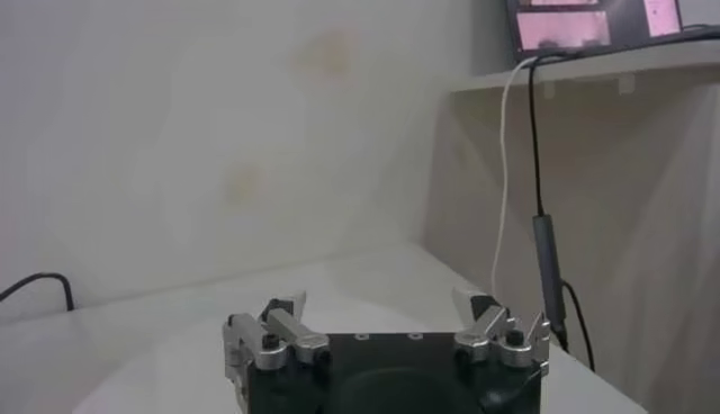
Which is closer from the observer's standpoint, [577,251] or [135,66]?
[135,66]

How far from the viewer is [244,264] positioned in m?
0.579

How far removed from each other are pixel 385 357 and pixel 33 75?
568mm

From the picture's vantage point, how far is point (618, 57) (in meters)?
0.327

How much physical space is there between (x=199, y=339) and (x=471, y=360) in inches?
13.29

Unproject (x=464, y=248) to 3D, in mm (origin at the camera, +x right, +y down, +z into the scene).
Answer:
(189, 63, 692)

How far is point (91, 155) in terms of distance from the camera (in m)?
0.491

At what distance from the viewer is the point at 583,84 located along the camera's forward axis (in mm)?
678

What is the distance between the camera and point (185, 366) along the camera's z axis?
1.162ft

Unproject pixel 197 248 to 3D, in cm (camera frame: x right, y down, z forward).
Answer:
(-24.8, 5.1, 55.3)

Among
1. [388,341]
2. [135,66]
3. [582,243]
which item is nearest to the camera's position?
[388,341]

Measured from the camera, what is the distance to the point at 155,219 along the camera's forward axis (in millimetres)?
529

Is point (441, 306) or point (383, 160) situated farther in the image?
point (383, 160)

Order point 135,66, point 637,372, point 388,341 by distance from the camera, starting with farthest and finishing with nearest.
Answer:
point 637,372 → point 135,66 → point 388,341

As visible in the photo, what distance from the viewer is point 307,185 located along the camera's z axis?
0.584 metres

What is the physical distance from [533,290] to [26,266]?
2.770ft

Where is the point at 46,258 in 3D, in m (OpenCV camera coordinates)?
(-0.431, 0.060, 0.499)

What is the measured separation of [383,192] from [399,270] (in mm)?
143

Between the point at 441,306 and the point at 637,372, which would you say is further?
the point at 637,372

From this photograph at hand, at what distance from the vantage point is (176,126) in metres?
0.513

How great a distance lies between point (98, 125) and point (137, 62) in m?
0.098

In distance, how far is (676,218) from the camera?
827mm

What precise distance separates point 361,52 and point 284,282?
36.7 cm
